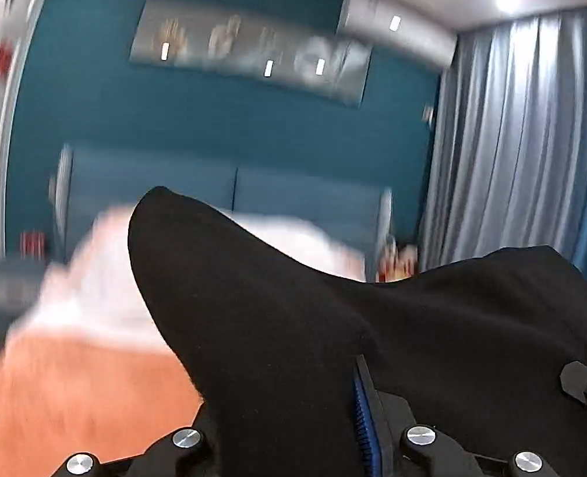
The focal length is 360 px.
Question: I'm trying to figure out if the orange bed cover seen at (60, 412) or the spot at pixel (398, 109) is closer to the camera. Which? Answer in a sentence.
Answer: Out of the orange bed cover seen at (60, 412) and the spot at pixel (398, 109), closest to the camera is the orange bed cover seen at (60, 412).

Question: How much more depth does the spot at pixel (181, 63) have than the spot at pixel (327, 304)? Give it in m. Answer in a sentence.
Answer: Subtracting the depth of the spot at pixel (327, 304) from that of the spot at pixel (181, 63) gives 1.7 m.

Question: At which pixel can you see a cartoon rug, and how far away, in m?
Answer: I can't spot any cartoon rug.

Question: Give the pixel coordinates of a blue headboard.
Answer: (246, 197)

